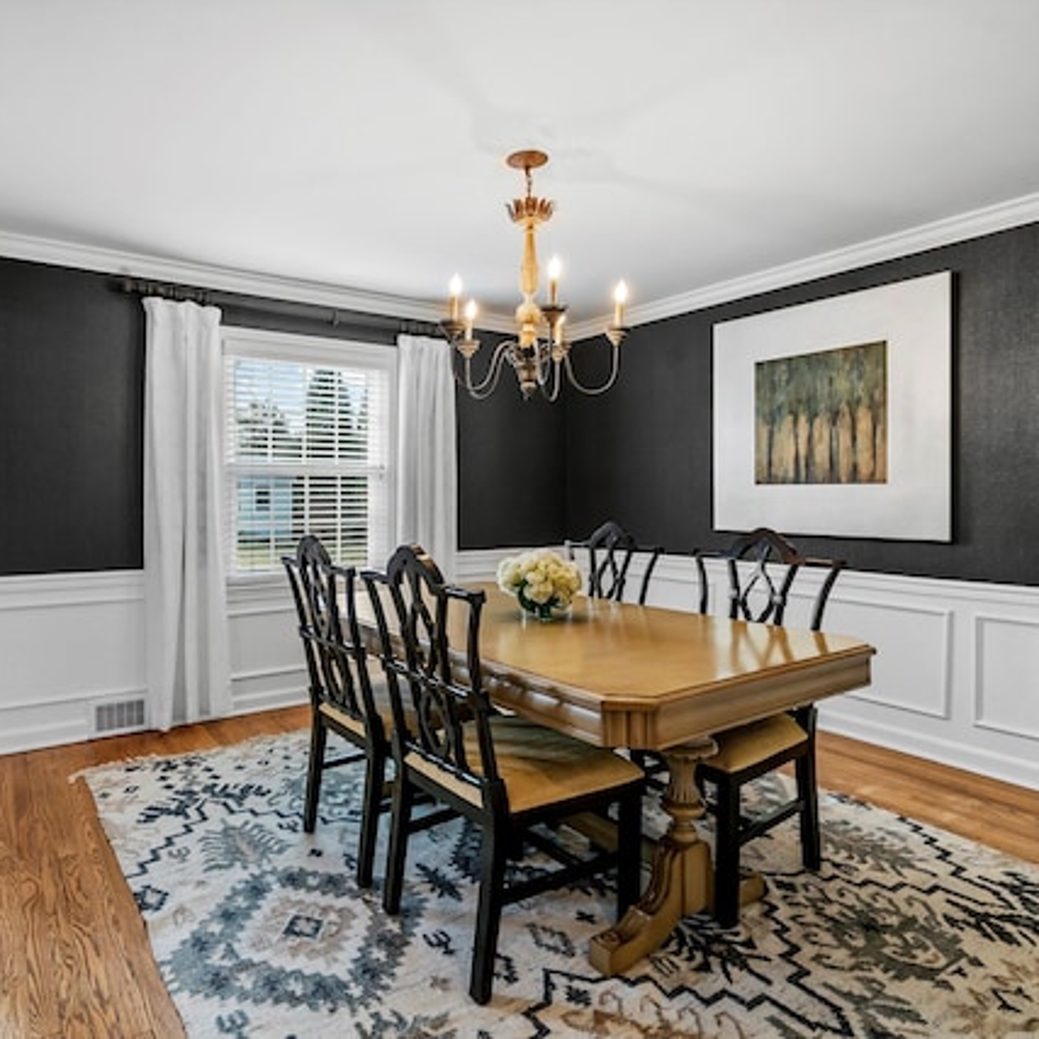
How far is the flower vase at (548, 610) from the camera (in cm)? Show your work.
Edges: (517, 604), (572, 605)
Real size: about 19.5 cm
Size in the image = sqrt((572 - 517)^2 + (605 - 604)^2) = 55 px
Focal length: about 770 px
Depth = focal length * real size / size in the image = 770 * 19.5 / 55 = 273.0 cm
